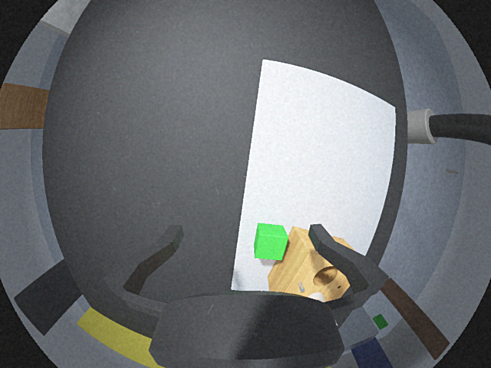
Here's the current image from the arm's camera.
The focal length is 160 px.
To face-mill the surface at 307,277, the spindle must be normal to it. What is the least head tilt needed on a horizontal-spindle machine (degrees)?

90

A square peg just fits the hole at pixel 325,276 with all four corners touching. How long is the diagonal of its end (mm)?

38

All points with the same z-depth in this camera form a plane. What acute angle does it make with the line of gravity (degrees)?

79

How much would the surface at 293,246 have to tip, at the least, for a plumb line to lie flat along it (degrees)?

0

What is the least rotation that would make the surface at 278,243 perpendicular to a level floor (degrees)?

90

